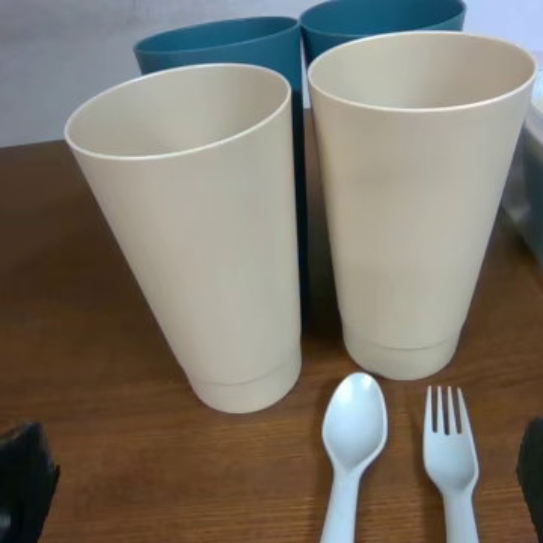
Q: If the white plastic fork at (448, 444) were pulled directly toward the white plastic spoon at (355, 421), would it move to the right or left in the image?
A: Left
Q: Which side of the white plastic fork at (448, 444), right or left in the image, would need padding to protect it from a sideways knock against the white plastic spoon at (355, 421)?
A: Left
